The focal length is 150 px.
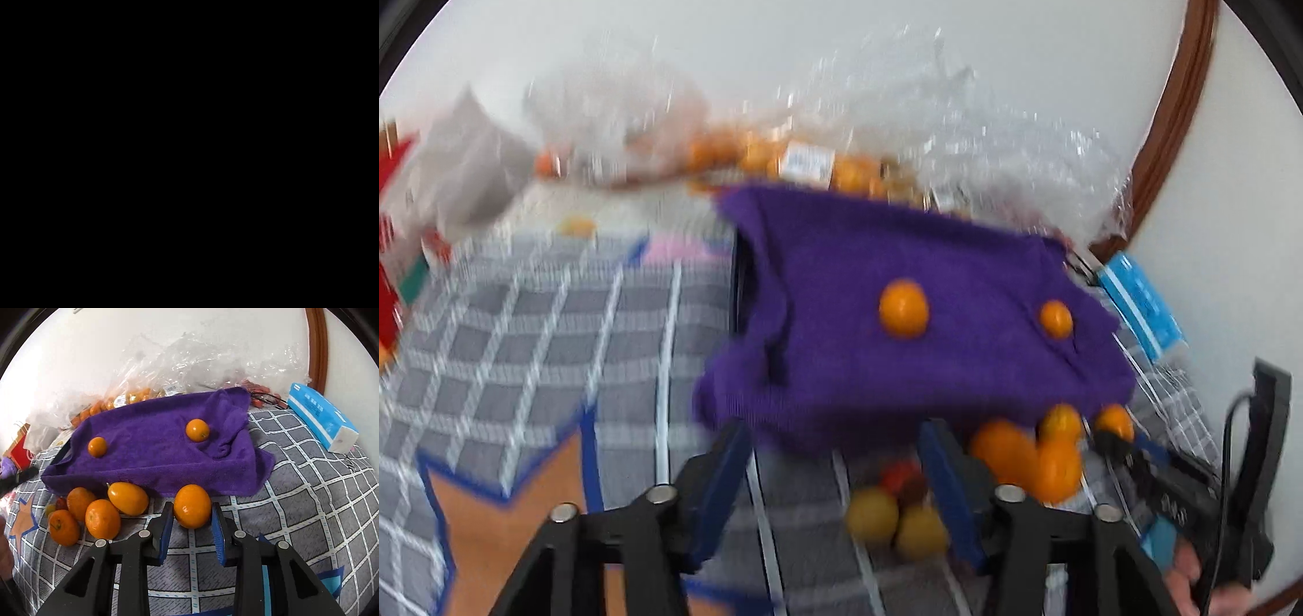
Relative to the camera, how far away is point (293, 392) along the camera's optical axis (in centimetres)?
21.4

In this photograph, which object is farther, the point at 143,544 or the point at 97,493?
the point at 97,493

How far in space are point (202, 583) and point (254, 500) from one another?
3.63 inches

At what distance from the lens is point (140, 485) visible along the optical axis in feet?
0.447

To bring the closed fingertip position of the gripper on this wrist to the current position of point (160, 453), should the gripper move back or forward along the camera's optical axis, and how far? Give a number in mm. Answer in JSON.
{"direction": "forward", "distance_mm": 64}

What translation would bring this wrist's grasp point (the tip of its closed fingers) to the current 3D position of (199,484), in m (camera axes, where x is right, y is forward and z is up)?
(0.005, 0.005, 0.023)

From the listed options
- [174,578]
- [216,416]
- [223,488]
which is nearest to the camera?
[174,578]

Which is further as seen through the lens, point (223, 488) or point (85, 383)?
point (85, 383)

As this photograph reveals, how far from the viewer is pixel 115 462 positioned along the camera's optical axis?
7.63 inches

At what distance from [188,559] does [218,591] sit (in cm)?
3.7

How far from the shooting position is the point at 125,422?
283 millimetres

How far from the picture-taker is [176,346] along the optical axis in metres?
0.263

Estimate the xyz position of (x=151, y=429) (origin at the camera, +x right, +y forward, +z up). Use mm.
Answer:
(-71, 244, 70)

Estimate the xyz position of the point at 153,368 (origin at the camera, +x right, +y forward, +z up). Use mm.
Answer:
(-104, 317, 274)

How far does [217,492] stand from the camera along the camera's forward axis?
139mm

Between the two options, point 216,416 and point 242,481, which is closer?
point 242,481

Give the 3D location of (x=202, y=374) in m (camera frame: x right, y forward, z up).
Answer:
(0.022, 0.272, 0.210)

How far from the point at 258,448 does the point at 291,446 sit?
0.197 feet

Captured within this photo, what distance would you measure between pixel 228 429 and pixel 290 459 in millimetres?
88

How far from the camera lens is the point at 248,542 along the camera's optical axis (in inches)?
2.61

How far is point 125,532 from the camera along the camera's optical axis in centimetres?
12.5

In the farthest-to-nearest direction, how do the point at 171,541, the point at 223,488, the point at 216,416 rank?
1. the point at 216,416
2. the point at 223,488
3. the point at 171,541

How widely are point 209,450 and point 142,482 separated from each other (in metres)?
0.093

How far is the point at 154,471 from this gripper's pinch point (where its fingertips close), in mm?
49

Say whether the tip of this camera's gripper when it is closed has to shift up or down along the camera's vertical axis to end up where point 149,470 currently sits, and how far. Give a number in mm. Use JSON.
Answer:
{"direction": "up", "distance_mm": 36}

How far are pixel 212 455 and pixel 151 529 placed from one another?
0.118 m

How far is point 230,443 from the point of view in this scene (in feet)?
0.576
